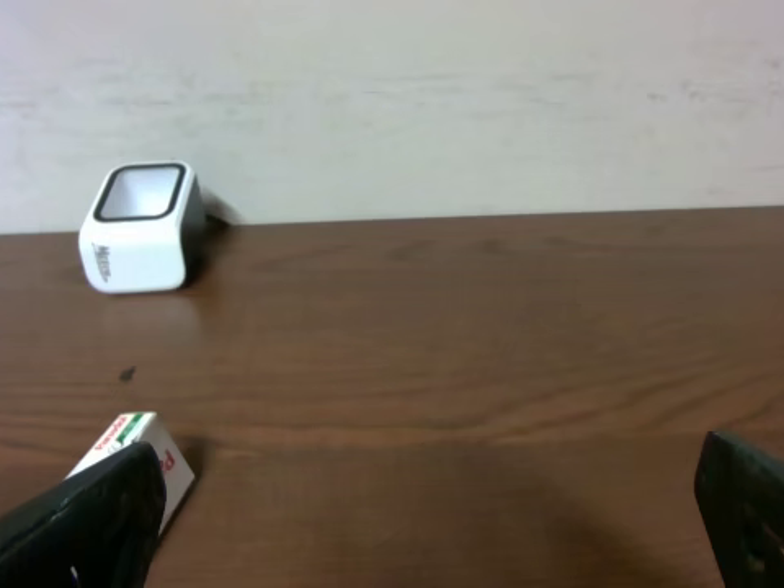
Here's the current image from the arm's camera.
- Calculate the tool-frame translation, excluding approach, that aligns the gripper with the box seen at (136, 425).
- 14.4 centimetres to the left, then 10.0 centimetres down
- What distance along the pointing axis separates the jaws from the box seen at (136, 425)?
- 14.1 centimetres
